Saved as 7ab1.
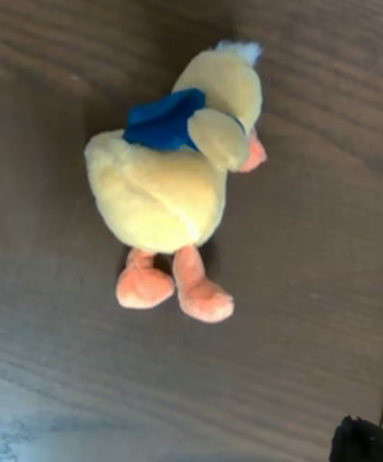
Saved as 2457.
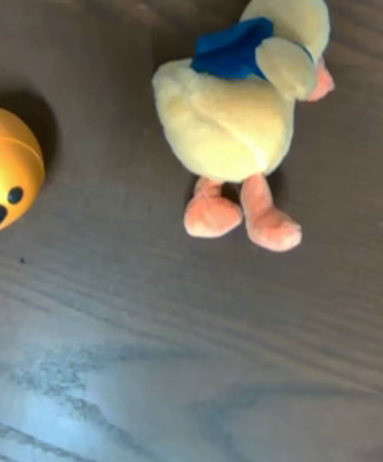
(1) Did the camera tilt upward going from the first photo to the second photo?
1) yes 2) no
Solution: 2)
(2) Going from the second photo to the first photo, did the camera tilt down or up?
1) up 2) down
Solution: 1)
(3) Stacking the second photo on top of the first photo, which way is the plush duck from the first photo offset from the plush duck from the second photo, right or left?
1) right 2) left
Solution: 2)
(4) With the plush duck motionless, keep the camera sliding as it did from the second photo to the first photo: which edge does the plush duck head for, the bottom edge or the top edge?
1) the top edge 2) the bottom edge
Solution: 2)
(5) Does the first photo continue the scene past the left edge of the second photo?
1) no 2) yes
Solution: 1)
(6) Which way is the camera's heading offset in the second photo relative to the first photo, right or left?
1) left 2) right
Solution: 1)
